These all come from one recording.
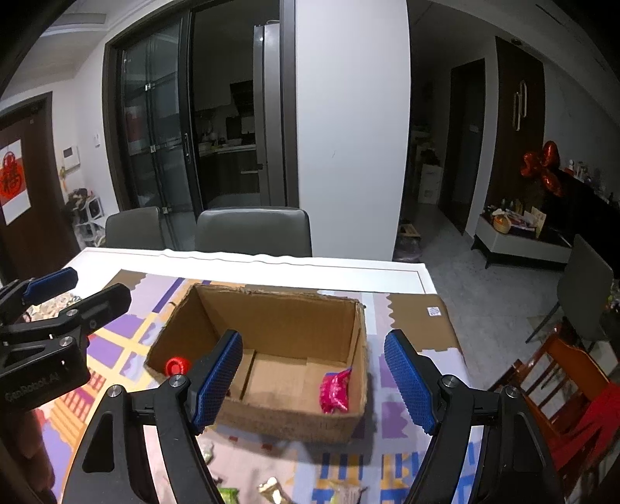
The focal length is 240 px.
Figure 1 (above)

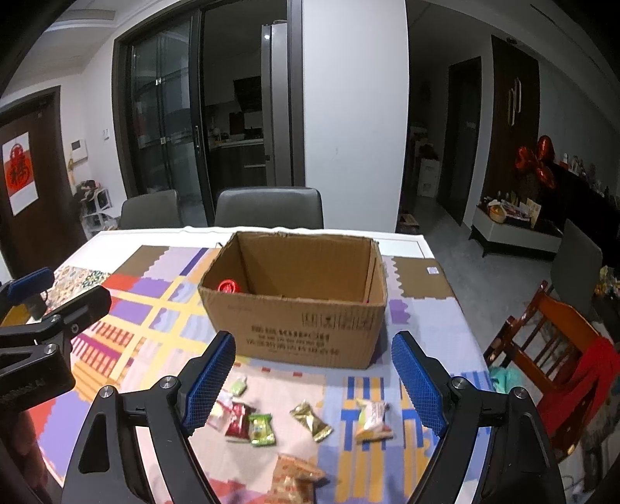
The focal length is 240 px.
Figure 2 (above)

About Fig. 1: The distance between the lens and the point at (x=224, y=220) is 27.1 inches.
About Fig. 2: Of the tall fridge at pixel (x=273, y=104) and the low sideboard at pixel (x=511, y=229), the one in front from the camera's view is the tall fridge.
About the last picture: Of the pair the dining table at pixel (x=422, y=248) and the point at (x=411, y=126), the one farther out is the point at (x=411, y=126).
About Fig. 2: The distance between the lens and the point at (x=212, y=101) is 110.6 inches.
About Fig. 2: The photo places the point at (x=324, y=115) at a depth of 45.3 inches.
